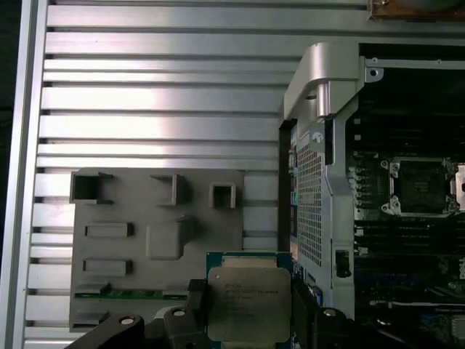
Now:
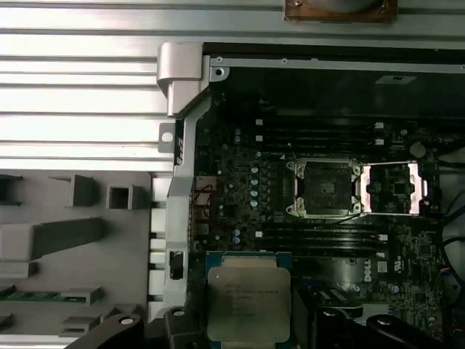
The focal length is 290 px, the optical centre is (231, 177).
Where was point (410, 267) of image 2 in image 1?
out of view
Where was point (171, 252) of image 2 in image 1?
[337, 251]
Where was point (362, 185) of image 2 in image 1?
[457, 183]
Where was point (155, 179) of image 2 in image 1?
[246, 178]
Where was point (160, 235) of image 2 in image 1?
[256, 234]
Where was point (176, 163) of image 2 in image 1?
[327, 163]
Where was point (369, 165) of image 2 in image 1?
[463, 164]
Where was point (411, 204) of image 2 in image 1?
out of view
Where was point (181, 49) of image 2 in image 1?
[337, 49]
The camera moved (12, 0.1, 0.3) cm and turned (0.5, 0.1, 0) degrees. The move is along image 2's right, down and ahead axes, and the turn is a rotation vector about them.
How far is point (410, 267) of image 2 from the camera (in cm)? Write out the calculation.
Same point in image 1: out of view, so can't triangulate
Estimated depth ~ 35.3 cm
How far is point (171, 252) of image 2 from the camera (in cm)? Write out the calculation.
Same point in image 1: (337, 251)
Lens distortion: small
Without the rotation = (337, 251) rotated by (-0.5, -0.1, 0) degrees = (337, 254)
Parallax in x = 337 - 171 = 166 px
Pixels from centre = 337 - 231 = 106 px
Depth = (focal length * move right - pixels from centre * move ahead) / parallax = (290 * 12 - 106 * 0.3) / 166 = (3480 - 31.8) / 166 = 3448.2 / 166 = 20.8 cm
